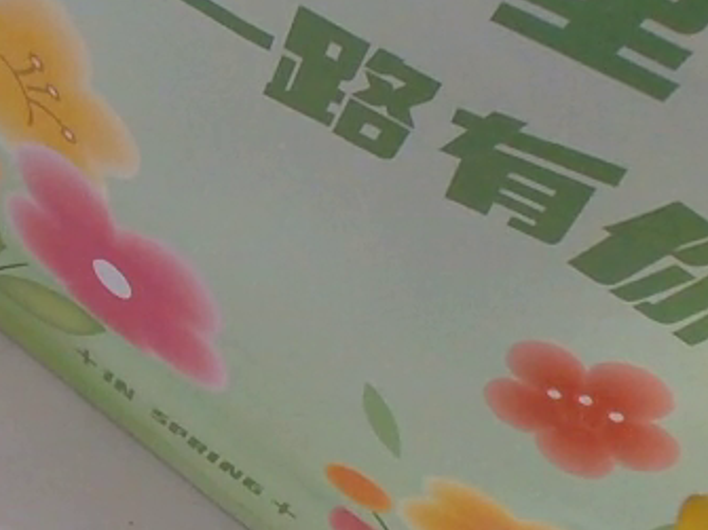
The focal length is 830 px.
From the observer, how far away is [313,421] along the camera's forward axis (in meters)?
0.179

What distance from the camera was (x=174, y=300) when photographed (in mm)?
176

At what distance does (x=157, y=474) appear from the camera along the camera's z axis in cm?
26.1

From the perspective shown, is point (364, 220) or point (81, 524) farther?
point (81, 524)

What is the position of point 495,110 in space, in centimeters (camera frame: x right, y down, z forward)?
(1.6, -1.8, 9.9)

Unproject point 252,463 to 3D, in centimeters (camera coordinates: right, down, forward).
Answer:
(-2.7, 5.2, 21.7)

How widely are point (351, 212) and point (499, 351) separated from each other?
0.030 meters

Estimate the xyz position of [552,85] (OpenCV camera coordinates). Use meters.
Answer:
(0.021, -0.020, 0.093)

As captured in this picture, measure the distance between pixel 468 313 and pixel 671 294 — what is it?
0.100 ft

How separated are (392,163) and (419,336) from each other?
3.5 cm

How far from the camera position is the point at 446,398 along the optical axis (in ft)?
0.474

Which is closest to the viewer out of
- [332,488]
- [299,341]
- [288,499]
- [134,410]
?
[299,341]

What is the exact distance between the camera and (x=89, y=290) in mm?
199

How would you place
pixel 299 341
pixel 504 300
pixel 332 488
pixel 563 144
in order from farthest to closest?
pixel 332 488 → pixel 299 341 → pixel 504 300 → pixel 563 144

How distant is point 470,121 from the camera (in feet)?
0.334

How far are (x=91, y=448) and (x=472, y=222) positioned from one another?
0.188m

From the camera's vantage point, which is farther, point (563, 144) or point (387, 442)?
point (387, 442)

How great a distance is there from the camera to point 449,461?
159mm

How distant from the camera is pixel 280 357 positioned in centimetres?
16.8

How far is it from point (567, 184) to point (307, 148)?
0.037 m

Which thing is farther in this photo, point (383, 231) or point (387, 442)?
point (387, 442)

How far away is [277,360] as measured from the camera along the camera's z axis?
0.552 feet
